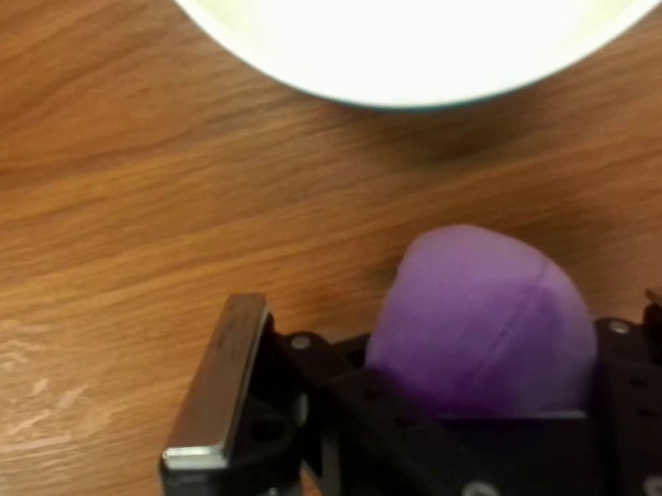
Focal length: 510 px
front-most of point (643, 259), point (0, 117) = point (643, 259)
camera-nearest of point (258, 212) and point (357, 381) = point (357, 381)
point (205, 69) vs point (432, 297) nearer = point (432, 297)
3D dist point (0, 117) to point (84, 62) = 3.9 cm
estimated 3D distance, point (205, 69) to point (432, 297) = 10.8 cm
